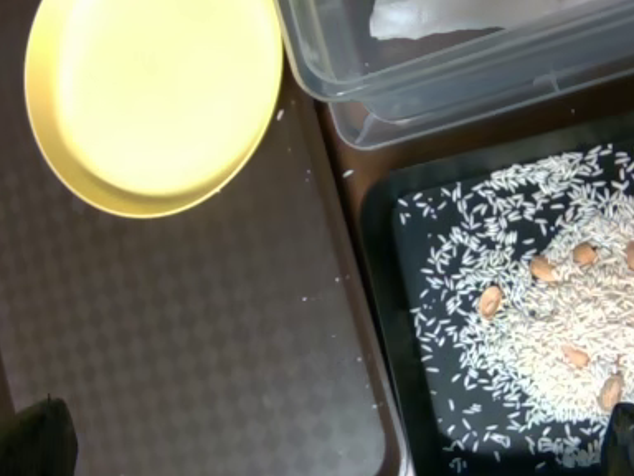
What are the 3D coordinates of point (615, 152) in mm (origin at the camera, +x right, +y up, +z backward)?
(154, 44, -272)

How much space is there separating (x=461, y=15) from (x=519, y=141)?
7.2 cm

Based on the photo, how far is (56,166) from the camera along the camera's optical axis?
360 mm

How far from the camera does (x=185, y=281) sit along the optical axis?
0.35 metres

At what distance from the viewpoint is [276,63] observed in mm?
318

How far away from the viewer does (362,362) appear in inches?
12.42

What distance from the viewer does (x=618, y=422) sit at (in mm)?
91

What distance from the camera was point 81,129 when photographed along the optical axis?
0.37 meters

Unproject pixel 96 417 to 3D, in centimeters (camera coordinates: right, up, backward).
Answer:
(-15.4, -12.6, -37.5)

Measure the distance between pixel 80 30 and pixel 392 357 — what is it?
300 mm

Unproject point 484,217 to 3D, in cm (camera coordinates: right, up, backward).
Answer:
(9.3, 1.1, -29.3)

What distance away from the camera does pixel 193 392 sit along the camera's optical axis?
0.35m

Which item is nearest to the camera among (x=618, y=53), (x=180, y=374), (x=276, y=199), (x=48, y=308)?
(x=618, y=53)

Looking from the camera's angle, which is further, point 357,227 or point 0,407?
point 0,407

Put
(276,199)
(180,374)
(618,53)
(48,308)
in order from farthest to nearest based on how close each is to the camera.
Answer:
(48,308), (180,374), (276,199), (618,53)

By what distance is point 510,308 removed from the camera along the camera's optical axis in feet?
0.95

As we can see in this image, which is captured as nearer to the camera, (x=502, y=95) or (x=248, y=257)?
(x=502, y=95)

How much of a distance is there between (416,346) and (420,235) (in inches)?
2.51

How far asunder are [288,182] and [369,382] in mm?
129

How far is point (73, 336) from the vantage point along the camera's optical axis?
0.38 meters

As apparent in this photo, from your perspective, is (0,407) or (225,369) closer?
(225,369)

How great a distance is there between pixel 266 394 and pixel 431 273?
0.421 ft

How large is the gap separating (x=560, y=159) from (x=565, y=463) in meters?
0.16
